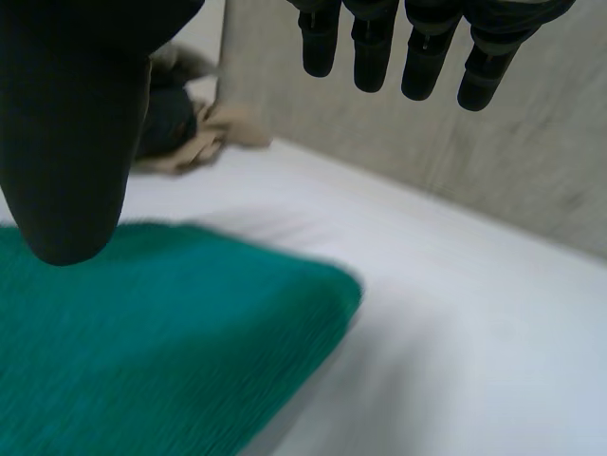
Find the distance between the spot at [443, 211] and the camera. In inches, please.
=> Depth: 23.9 in.
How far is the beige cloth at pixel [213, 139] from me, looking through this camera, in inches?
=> About 22.9 in from the camera.
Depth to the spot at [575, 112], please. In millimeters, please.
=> 526 mm, roughly.
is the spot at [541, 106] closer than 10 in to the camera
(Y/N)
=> N
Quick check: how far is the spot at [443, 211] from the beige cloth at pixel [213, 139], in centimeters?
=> Looks like 38.5 cm.
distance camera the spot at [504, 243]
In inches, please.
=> Around 20.7 in.
